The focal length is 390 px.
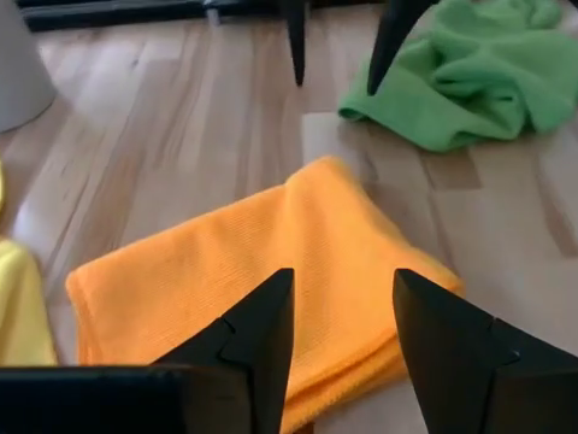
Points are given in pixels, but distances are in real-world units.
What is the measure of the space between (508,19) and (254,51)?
26.3 cm

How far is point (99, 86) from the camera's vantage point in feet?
1.35

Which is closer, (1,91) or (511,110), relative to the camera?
(511,110)

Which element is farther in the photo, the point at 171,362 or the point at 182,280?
the point at 182,280

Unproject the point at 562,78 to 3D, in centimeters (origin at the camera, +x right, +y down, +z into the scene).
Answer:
(22.9, -11.6, 31.0)

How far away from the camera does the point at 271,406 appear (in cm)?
7.4

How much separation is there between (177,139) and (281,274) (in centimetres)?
27.6

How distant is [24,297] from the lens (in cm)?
26.1

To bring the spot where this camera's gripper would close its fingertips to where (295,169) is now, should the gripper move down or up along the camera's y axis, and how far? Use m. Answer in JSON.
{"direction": "up", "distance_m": 0.057}

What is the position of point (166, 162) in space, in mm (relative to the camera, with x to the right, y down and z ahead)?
(-100, -45, 329)

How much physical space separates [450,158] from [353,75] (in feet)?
0.46

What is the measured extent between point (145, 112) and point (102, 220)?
0.418 ft

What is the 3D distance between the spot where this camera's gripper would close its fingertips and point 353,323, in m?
0.10

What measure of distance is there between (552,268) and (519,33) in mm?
251

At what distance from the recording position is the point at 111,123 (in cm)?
37.0

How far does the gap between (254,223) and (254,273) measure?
0.113 ft

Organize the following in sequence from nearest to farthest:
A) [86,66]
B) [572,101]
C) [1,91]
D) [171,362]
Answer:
1. [171,362]
2. [572,101]
3. [1,91]
4. [86,66]

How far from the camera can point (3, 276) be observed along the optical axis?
10.24 inches

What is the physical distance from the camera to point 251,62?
413mm

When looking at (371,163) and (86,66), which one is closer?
(371,163)

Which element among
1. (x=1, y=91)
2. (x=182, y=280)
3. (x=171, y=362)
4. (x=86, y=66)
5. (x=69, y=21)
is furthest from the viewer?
(x=69, y=21)

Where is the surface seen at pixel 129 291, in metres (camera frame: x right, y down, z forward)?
(-0.093, 0.044, 0.235)

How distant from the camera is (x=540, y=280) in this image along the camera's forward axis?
0.23 m

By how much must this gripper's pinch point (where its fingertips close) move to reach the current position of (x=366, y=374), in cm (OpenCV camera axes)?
(2.1, 5.7, 7.9)

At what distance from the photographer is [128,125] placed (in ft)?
1.20

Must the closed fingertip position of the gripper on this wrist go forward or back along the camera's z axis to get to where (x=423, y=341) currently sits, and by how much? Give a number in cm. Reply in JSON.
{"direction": "back", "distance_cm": 2.6}

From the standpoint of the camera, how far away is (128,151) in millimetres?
343
